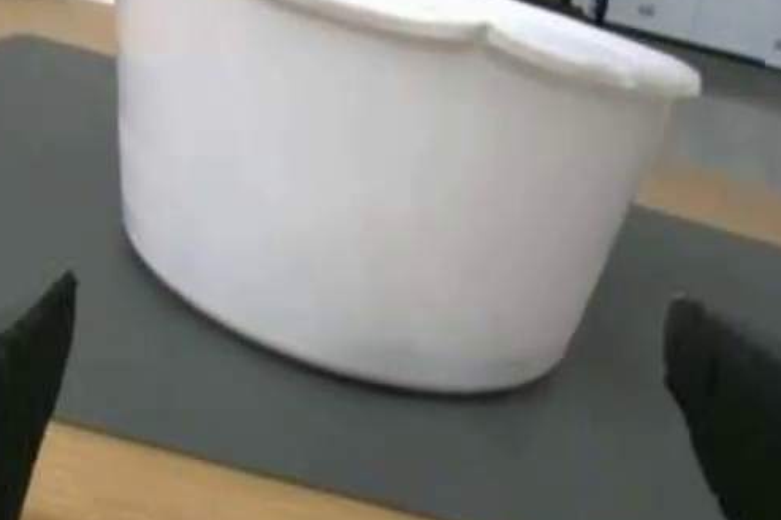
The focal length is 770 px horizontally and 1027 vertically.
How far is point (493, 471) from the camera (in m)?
0.247
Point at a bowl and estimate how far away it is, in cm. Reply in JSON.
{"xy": [374, 194], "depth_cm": 22.8}
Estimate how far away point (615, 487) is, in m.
0.254
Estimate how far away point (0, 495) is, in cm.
10.5
